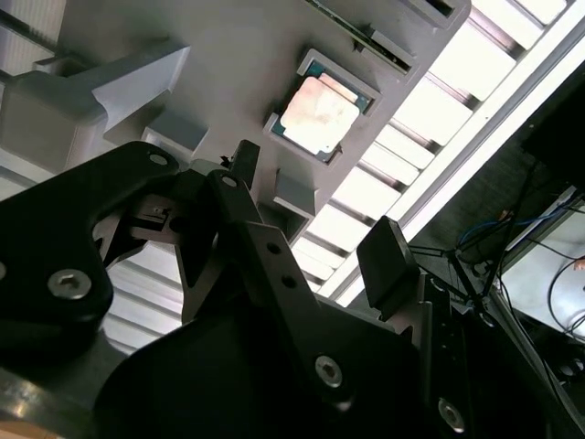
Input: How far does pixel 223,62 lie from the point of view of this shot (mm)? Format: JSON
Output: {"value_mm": 240}
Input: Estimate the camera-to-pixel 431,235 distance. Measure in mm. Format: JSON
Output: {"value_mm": 1341}
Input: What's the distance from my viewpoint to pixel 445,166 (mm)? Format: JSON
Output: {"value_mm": 283}
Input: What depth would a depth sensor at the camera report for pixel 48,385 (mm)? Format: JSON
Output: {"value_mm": 55}
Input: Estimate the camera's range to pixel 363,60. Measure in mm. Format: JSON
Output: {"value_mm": 236}
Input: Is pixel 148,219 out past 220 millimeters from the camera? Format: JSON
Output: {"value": false}
